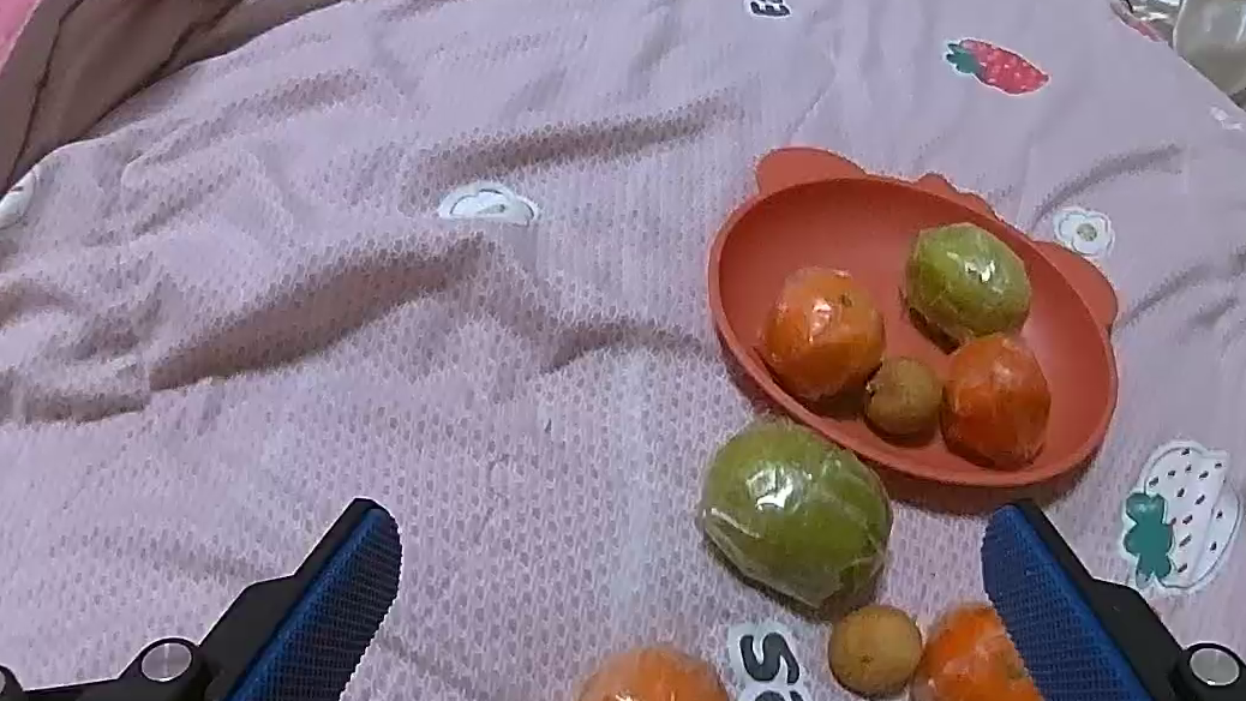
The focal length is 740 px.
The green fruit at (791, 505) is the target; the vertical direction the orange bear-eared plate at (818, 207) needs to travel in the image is down.
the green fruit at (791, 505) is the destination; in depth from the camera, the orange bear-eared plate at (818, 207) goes closer
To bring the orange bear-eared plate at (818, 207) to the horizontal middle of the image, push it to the left.
